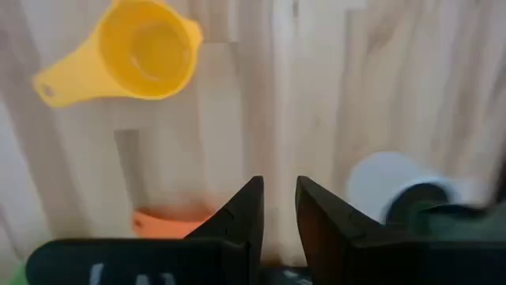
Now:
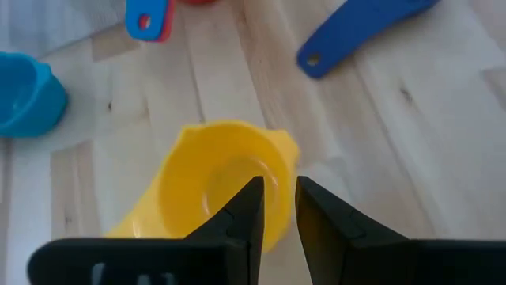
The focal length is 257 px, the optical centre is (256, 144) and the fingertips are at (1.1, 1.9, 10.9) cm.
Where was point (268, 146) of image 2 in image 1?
[182, 28]
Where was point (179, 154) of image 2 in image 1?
[113, 19]
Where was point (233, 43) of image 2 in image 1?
out of view
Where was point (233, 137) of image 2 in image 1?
[156, 12]
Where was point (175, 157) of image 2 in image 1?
[109, 22]
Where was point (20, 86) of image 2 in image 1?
out of view
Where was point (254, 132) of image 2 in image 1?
[173, 16]
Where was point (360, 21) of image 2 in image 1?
out of view
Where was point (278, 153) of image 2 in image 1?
[188, 37]
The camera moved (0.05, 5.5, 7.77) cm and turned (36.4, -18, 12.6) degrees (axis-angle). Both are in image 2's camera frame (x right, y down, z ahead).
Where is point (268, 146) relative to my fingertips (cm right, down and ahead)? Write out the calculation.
In image 1: (182, 28)
Lens distortion: small
Corrected for the turn = (182, 28) rotated by (-36.4, 18, -12.6) degrees = (265, 209)
Shift in y = 209 - 146 = 63 px
Pixels from centre = 209 - 144 = 65 px
Depth = (focal length * move down - pixels from centre * move ahead) / shift = (257 * 5.5 - 65 * 7.77) / 63 = (1413.5 - 505.05) / 63 = 908.45 / 63 = 14.4 cm
Right of the camera = (x - centre x) * depth / focal length = (268 - 256) * 14.4 / 257 = 0.7 cm
Down from the camera = (y - centre y) * depth / focal length = (146 - 144) * 14.4 / 257 = 0.1 cm
Offset = (right, down, depth) - fingertips = (0.7, 0.1, 14.4) - (1.1, 1.9, 10.9) = (-0.4, -1.8, 3.5) cm
Would closing now pinch that exact spot? no
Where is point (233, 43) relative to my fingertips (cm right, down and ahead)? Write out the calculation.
In image 1: out of view, so can't triangulate
Depth by eye ~ 22.0 cm
Right of the camera = (x - centre x) * depth / focal length = (233 - 256) * 22.0 / 257 = -2.0 cm
Down from the camera = (y - centre y) * depth / focal length = (43 - 144) * 22.0 / 257 = -8.6 cm
Offset = (right, down, depth) - fingertips = (-2.0, -8.6, 22.0) - (1.1, 1.9, 10.9) = (-3.1, -10.5, 11.1) cm
Would closing now pinch that exact spot? no
